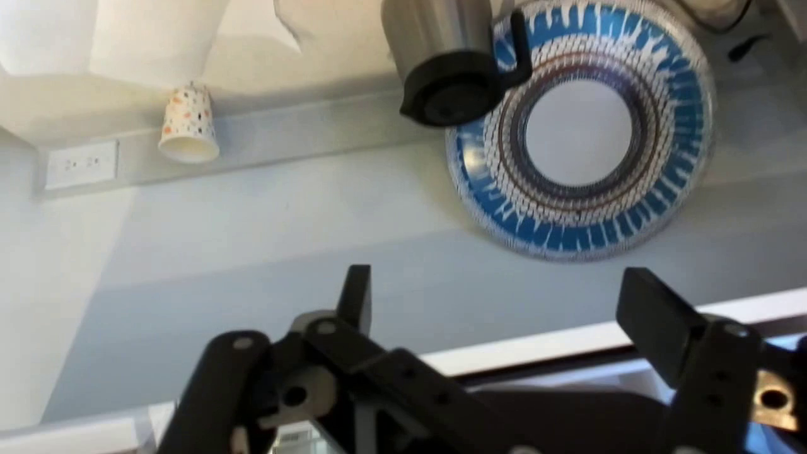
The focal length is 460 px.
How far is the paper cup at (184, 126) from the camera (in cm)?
79.1
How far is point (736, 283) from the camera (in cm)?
75.8
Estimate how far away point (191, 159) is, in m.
0.84
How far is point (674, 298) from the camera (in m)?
0.13
